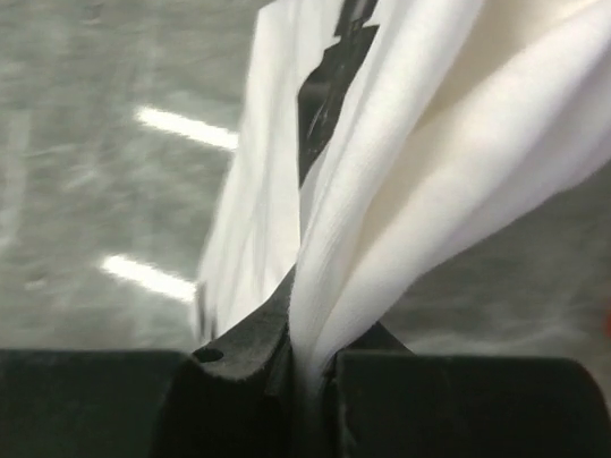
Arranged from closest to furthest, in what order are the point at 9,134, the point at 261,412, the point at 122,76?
the point at 261,412 → the point at 122,76 → the point at 9,134

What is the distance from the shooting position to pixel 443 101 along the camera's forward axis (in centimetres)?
9.6

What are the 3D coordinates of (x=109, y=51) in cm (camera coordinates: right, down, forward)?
(-13.5, -12.3, 31.2)

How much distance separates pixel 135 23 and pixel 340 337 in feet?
0.98

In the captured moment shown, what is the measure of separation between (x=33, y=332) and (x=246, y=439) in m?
0.36

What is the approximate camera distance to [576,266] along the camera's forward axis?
24.9 cm

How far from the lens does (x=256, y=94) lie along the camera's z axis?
0.28 metres

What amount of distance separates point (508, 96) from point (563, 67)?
14 millimetres

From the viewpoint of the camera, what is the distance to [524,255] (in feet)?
0.84

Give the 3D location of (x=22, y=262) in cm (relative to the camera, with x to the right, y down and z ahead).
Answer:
(-21.2, 2.5, 34.6)

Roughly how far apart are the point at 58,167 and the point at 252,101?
15.6 cm

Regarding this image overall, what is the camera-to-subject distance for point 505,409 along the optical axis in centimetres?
3.1

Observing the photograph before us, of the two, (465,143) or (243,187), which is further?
(243,187)

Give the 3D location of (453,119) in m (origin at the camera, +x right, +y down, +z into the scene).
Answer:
(0.033, -0.024, 0.095)

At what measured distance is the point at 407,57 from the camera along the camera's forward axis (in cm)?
8.6

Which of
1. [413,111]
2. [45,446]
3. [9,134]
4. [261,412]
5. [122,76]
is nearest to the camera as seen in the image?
[45,446]

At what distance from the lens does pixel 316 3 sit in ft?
0.85

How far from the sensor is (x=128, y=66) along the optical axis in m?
0.31

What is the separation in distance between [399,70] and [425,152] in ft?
0.06

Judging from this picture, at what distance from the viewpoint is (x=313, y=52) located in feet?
0.82

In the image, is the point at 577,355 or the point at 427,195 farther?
the point at 577,355

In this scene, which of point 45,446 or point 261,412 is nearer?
point 45,446
